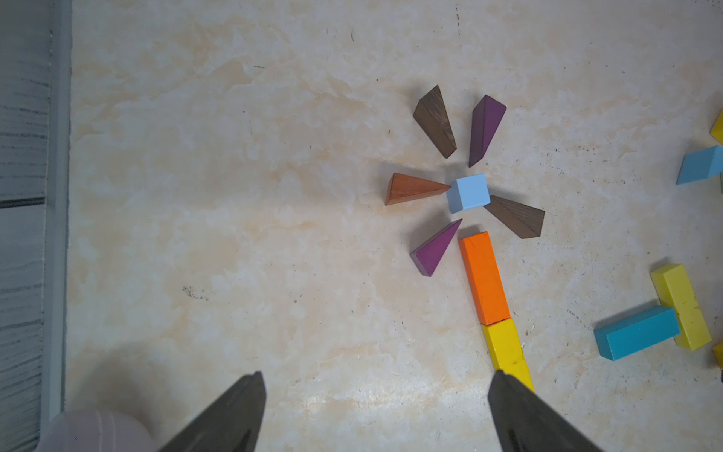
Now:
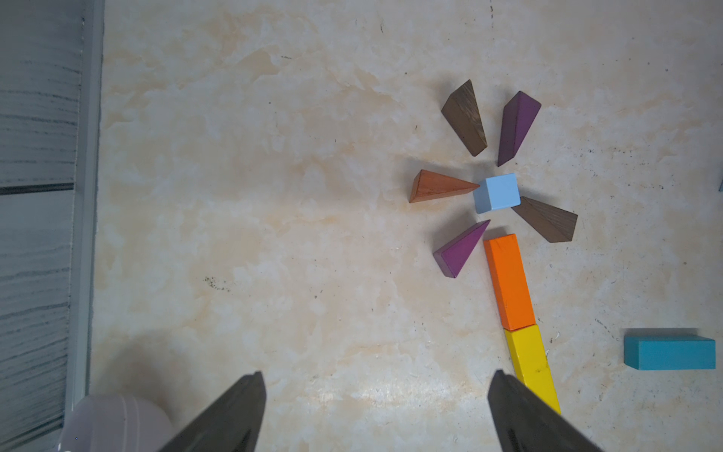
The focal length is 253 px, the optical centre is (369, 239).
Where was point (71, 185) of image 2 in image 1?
[42, 200]
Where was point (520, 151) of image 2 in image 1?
[489, 152]
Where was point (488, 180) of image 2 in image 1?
[459, 180]
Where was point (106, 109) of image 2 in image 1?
[75, 122]
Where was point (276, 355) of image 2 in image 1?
[257, 361]
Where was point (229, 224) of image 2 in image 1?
[206, 233]
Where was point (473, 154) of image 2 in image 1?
[445, 156]
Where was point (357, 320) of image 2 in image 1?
[337, 322]
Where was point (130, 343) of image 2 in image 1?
[106, 358]
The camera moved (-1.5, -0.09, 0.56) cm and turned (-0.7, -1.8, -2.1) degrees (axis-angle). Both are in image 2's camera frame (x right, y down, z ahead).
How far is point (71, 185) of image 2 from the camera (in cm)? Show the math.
In image 1: (42, 200)
Lens distortion: small
With the camera's turn undone = (42, 200) rotated by (0.7, 1.8, 2.1) degrees = (63, 187)
Shift in x = 63 − 71 = -8 px, too small to triangulate
Depth by eye ≈ 26.1 cm
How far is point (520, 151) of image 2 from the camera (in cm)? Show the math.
In image 1: (489, 152)
Lens distortion: small
With the camera's turn undone = (489, 152) rotated by (0.7, 1.8, 2.1) degrees = (503, 152)
Shift in x = 503 − 520 = -17 px
Pixels from centre = 503 − 369 = 134 px
Depth = (focal length × move right − pixels from centre × move ahead) / shift = (253 × (-1.5) − 134 × 0.56) / (-17) = (-379.5 − 75.04) / (-17) = -454.54 / (-17) = 26.7 cm
